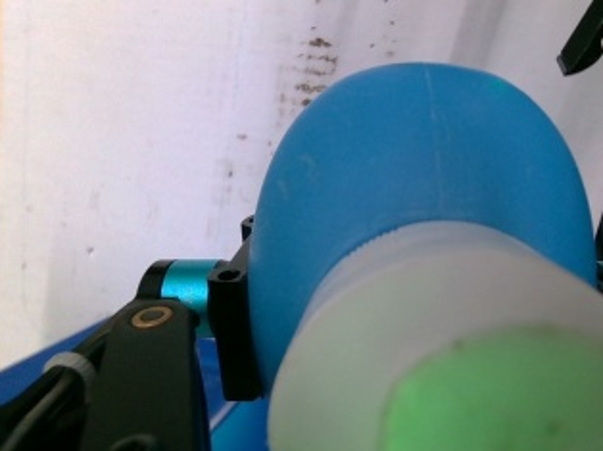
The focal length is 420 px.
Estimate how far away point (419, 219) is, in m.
0.085
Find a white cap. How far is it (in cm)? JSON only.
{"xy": [465, 354], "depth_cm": 5.6}
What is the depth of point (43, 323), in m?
0.386
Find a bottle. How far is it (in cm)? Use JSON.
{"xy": [417, 164], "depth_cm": 8.9}
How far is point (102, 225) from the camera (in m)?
0.362
